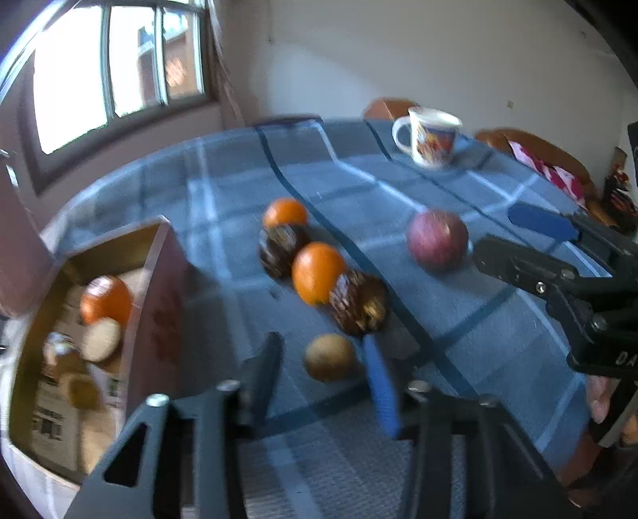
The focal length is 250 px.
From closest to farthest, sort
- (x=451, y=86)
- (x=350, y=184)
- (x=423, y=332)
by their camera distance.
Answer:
1. (x=423, y=332)
2. (x=350, y=184)
3. (x=451, y=86)

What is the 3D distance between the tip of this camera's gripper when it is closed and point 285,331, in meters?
0.03

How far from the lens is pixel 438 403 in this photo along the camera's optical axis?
6.4cm

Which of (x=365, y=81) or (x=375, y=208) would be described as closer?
(x=375, y=208)

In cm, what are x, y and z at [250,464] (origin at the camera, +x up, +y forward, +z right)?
(-9.1, 8.9, -3.4)

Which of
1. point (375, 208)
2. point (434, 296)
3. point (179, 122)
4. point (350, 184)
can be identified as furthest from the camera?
point (179, 122)

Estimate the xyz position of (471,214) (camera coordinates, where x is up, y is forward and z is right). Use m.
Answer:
(0.075, 0.257, 0.186)

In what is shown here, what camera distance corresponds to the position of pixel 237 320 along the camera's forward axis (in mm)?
153

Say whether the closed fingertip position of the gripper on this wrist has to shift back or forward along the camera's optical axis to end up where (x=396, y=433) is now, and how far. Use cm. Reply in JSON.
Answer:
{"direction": "back", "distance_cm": 7.1}

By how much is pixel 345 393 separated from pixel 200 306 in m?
0.12

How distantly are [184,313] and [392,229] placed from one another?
19.3 cm

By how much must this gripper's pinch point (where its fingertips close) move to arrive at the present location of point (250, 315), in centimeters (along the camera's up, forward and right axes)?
(0.8, 2.5, -4.7)

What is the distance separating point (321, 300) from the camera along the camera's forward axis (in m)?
0.15

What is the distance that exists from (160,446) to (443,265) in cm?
18.9

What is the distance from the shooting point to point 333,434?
0.335 ft

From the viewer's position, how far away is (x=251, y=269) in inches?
7.41

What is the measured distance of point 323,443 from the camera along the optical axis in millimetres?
99

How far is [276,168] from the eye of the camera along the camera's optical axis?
1.108 feet

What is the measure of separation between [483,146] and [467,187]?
6.05 inches

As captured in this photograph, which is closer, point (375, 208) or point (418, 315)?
point (418, 315)

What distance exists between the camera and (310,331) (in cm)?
14.7

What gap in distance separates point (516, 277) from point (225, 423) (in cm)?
11.8

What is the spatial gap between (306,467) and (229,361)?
0.244 feet

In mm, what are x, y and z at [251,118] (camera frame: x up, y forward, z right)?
(1650, 2122, -739)

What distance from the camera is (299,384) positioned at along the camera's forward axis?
0.12 m

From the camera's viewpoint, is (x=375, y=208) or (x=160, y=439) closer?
(x=160, y=439)

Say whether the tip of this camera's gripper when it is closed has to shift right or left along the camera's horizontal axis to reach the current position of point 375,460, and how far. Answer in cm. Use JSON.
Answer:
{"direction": "right", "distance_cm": 2.6}
